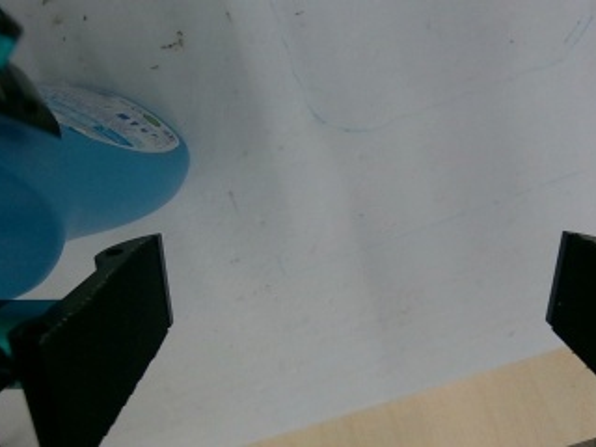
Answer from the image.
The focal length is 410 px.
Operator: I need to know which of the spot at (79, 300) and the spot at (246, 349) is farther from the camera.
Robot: the spot at (246, 349)
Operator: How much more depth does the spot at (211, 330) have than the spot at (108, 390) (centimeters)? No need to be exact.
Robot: 21 cm
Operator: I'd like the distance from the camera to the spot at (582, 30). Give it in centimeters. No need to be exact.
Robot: 23 cm
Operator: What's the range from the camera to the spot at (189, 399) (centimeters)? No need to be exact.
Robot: 30 cm
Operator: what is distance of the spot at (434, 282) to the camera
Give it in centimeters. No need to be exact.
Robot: 27 cm
